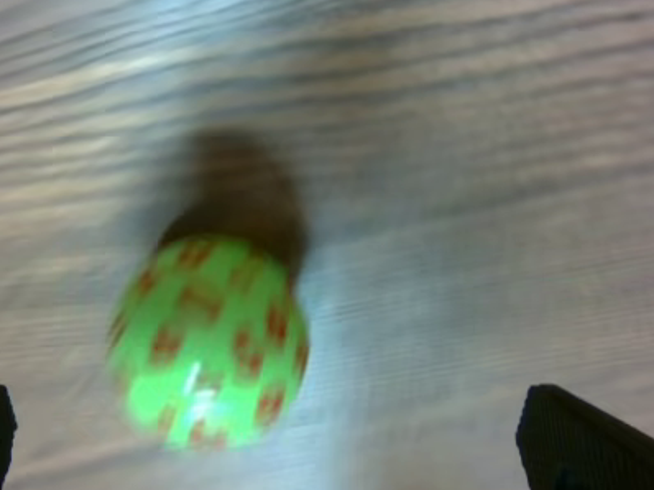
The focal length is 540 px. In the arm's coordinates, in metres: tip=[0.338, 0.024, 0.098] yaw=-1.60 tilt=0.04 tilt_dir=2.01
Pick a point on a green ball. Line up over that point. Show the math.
Green ball: at (209, 346)
Spot straight below the gripper: (269, 189)
Gap right in the image ~ -0.014 m
Gap up in the image ~ -0.023 m
Image right, in the arm's axes = (cos(yaw), sin(yaw)) = (cos(-1.60), sin(-1.60)) = (-0.029, -1.000)
Image up, in the arm's axes = (-sin(yaw), cos(yaw)) = (1.000, -0.029)
Move = gap right * image right + gap up * image up = -0.014 * (-0.029, -1.000) + (-0.023) * (1.000, -0.029) = (-0.023, 0.015) m
Target = tip + move = (0.338, 0.024) + (-0.023, 0.015) = (0.315, 0.039) m
Distance to move = sqrt((-0.023)**2 + 0.015**2) = 0.027 m
Already lined up (within 0.02 m)? 0.027 >= 0.02, so no
